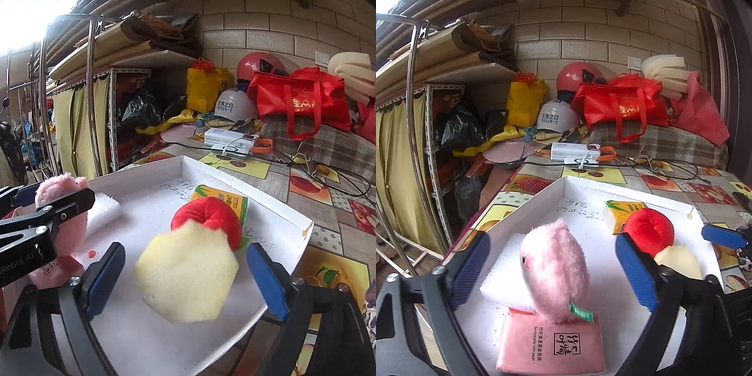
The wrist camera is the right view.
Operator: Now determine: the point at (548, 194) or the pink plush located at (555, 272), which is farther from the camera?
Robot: The point at (548, 194)
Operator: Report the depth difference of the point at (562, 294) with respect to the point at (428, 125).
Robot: -56.4 cm
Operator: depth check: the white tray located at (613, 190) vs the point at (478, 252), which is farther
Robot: The white tray located at (613, 190)
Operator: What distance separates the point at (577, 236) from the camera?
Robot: 23.8 cm
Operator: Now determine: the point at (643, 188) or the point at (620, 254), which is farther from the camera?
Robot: The point at (643, 188)
